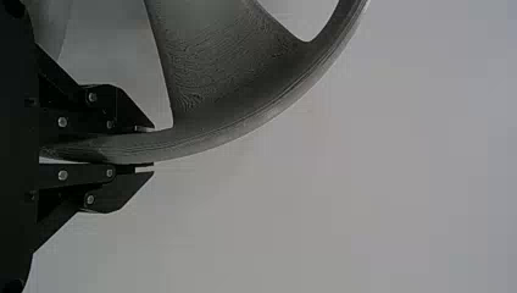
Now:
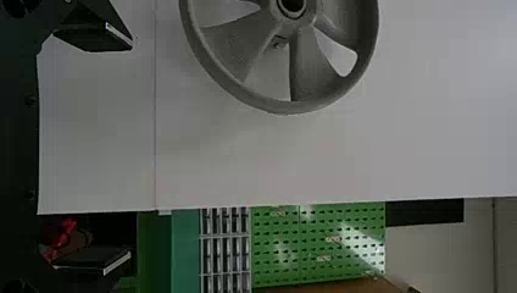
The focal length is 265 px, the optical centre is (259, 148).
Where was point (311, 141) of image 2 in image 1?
[228, 203]
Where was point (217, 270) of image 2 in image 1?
out of view
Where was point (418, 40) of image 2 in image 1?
[478, 20]
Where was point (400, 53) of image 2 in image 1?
[434, 42]
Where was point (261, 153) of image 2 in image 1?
[127, 217]
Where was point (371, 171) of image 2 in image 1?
[347, 273]
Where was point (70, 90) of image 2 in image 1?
out of view
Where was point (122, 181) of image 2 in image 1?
out of view
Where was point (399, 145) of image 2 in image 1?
[412, 228]
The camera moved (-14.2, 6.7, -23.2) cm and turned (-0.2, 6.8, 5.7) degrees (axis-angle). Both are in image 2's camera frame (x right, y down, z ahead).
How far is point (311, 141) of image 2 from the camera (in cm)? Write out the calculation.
Match in image 1: (228, 203)
Lens distortion: small
With the camera's turn undone = (228, 203) rotated by (0.2, -6.8, -5.7) degrees = (201, 208)
Shift in x = 201 − 311 = -110 px
Pixels from centre = 201 − 259 = -58 px
Depth = (focal length × move right − pixels from centre × move ahead) ÷ shift = (265 × (-14.2) − (-58) × (-23.2)) ÷ (-110) = (-3763 − 1345.6) ÷ (-110) = -5108.6 ÷ (-110) = 46.4 cm
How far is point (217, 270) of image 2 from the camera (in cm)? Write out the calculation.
Match in image 1: out of view, so can't triangulate
Depth ≈ 114.5 cm
